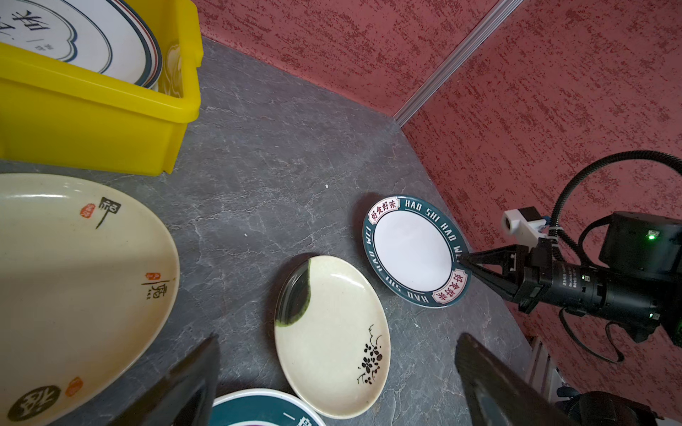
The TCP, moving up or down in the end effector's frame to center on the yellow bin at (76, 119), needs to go 6.7 cm up.
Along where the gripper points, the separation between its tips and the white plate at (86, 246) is 9.2 cm.
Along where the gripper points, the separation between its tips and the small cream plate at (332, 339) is 11.7 cm.
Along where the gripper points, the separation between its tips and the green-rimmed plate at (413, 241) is 28.0 cm.
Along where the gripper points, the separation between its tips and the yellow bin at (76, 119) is 11.6 cm.
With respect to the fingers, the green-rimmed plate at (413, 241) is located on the right.
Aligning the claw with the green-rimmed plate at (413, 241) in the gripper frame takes 13.1 cm right and 13.8 cm down.
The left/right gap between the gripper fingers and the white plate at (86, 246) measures 18.9 cm left.
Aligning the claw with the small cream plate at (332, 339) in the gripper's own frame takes 0.4 cm left and 15.0 cm down.
